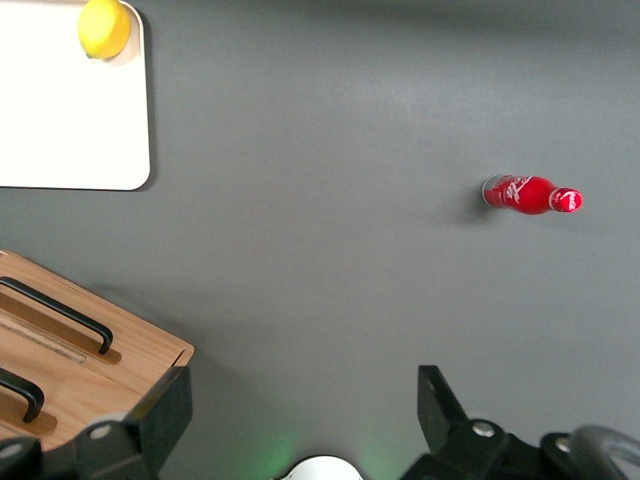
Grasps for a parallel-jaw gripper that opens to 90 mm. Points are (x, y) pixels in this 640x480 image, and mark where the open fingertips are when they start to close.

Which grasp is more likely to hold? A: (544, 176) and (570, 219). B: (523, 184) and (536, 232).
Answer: A

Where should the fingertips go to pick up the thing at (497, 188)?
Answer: [[546, 176], [560, 223]]

